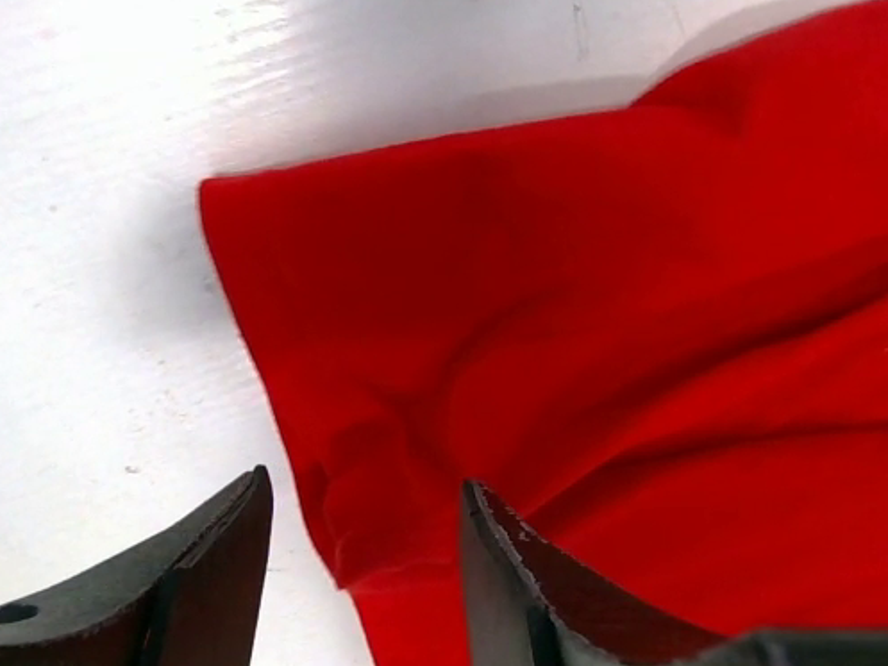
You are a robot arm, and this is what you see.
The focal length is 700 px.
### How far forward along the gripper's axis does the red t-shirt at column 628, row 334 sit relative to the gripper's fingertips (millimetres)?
57 millimetres

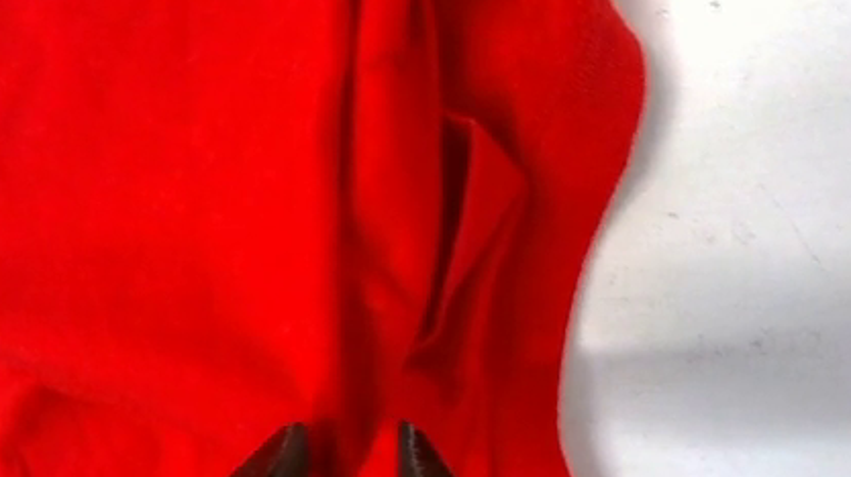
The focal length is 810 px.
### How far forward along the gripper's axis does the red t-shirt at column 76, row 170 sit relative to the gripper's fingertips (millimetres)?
75 millimetres

